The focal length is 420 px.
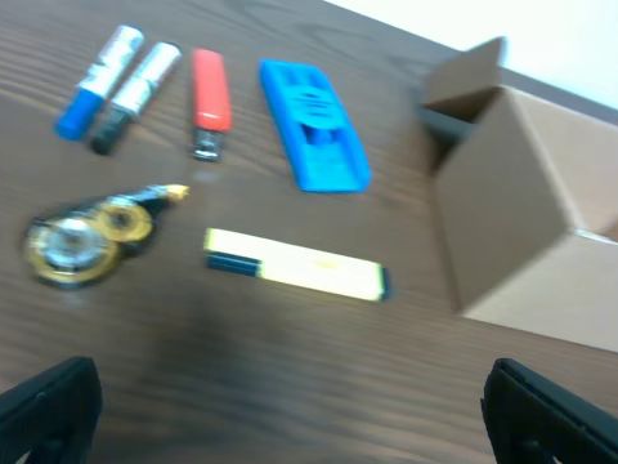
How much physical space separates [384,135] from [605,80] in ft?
1.504

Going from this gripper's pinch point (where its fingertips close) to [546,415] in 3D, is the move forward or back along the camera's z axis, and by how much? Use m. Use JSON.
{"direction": "back", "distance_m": 0.021}

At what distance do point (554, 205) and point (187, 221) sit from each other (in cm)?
21.0

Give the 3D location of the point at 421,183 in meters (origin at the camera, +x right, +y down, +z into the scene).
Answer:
(0.097, -0.042, 0.367)

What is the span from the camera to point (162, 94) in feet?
1.064

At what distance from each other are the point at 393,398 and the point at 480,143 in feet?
0.632

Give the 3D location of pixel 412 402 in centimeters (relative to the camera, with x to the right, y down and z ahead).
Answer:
(5.8, 9.6, 23.8)

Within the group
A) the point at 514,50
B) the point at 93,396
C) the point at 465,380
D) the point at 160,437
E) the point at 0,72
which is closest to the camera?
the point at 93,396

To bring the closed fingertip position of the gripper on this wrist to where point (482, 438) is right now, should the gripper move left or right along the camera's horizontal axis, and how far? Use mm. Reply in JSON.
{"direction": "right", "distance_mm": 103}

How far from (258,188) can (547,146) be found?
0.761 feet

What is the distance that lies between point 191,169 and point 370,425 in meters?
0.196

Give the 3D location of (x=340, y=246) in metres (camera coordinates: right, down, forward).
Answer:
(0.021, 0.010, 0.291)

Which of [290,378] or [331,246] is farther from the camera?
[331,246]

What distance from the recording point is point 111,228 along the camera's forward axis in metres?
0.224

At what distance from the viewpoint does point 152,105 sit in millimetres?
313

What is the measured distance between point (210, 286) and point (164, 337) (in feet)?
0.128

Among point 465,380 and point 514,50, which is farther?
point 514,50

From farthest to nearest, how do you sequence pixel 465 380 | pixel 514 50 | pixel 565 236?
1. pixel 514 50
2. pixel 465 380
3. pixel 565 236

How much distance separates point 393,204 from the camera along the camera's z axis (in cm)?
33.8

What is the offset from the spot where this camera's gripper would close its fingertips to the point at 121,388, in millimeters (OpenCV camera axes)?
(-82, 39, 95)

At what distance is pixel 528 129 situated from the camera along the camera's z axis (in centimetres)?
26.5

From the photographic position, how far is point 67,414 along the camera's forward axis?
0.266 ft

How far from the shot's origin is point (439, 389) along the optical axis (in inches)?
9.80

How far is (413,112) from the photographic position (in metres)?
0.440

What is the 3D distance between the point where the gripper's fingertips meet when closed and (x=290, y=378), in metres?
0.134

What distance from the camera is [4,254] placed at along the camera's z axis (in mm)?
207
